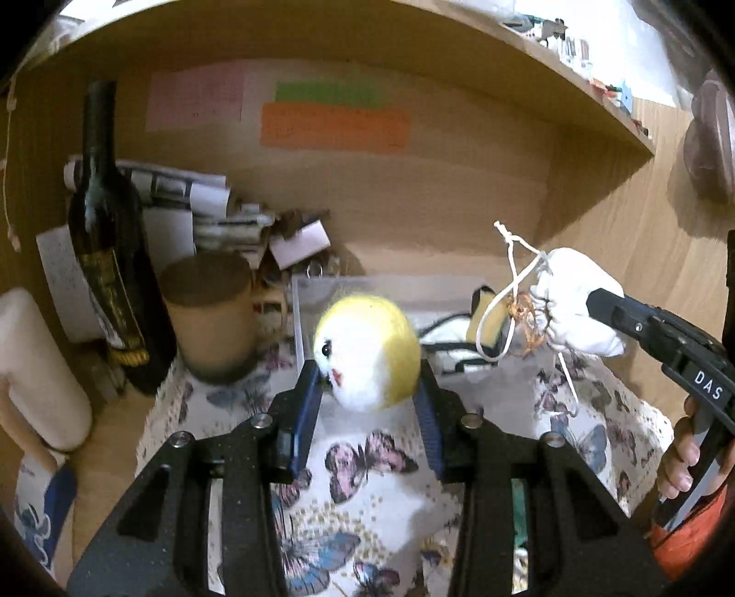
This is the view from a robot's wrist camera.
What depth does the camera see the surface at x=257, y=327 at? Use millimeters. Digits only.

268

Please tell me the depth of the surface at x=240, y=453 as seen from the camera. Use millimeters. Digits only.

63

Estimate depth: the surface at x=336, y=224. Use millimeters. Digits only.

410

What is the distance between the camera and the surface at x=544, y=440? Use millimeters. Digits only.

63

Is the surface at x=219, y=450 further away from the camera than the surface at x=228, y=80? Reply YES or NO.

NO.

